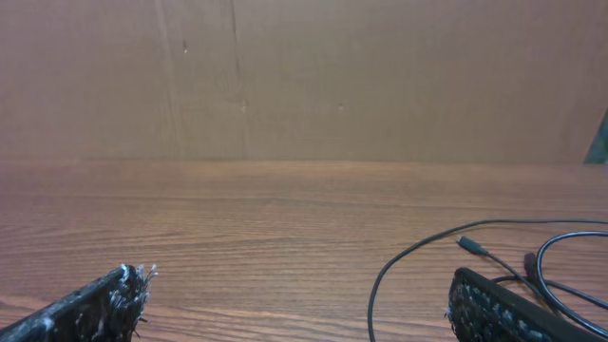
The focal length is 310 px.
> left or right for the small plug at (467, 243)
The answer is right.
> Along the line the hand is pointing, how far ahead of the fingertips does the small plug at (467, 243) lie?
23.8 cm more.
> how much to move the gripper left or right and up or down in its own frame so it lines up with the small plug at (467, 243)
You'd move 20.5 cm right and 17.1 cm down.
